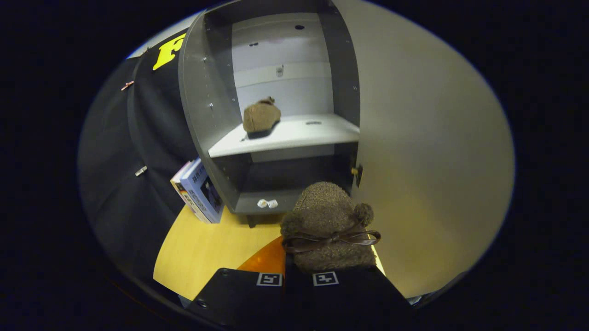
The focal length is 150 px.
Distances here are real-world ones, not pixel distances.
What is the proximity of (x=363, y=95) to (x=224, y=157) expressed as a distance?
381mm

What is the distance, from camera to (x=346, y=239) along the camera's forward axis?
9.4cm

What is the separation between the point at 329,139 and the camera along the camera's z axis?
1.010ft

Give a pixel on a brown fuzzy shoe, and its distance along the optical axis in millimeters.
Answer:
(327, 226), 109 millimeters

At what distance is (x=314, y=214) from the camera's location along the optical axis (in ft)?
0.40

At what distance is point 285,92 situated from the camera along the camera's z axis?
0.46 m

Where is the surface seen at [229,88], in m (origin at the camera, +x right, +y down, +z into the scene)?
(-0.228, -0.317, 0.395)

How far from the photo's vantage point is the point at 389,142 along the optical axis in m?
0.20

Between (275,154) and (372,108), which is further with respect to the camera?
(275,154)

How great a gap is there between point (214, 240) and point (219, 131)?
42.2cm

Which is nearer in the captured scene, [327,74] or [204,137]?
[204,137]

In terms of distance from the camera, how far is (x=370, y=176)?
0.29 m

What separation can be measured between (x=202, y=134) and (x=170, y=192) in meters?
0.79

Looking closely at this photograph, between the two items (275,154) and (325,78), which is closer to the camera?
(325,78)

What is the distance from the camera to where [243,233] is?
0.46 metres

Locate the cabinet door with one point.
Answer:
(428, 151)

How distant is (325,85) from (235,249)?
2.327 ft

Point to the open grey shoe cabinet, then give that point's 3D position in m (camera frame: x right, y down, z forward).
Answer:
(203,119), at (-0.220, -0.138, 0.283)

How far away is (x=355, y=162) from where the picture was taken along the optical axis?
35.0 centimetres

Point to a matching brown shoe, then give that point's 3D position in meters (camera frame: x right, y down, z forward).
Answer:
(260,117), at (-0.083, -0.139, 0.312)

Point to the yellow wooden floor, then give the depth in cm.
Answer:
(207, 248), 39.2 cm

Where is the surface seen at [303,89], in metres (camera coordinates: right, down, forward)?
(0.022, -0.332, 0.459)
